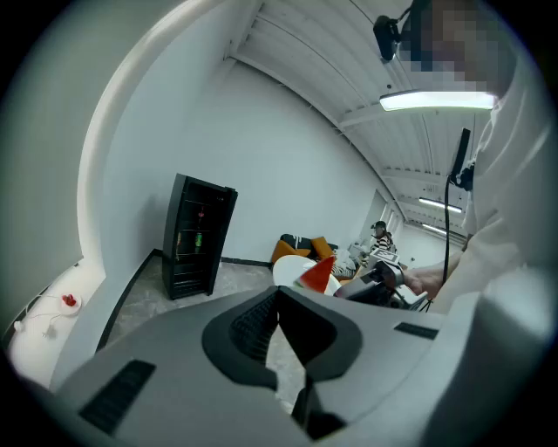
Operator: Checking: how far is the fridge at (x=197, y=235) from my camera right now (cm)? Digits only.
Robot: 104.7
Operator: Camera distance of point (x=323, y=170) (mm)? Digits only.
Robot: 2020
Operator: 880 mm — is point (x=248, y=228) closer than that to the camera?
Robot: No
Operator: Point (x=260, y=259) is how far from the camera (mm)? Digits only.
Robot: 2037
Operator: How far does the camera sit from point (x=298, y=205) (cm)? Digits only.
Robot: 202.0
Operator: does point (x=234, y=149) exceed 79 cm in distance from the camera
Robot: Yes
